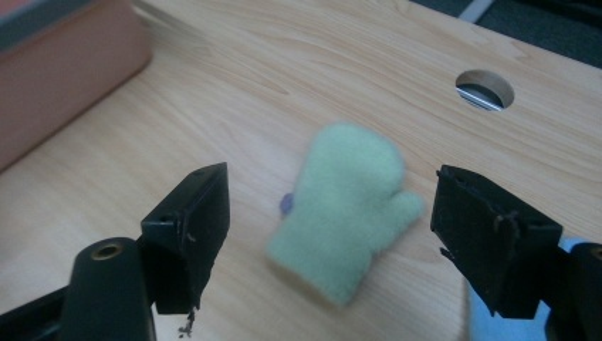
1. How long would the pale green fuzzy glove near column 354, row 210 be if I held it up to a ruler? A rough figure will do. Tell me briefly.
4 inches end to end.
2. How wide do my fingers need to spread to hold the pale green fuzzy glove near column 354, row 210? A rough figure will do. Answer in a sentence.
I'd say 3 inches.
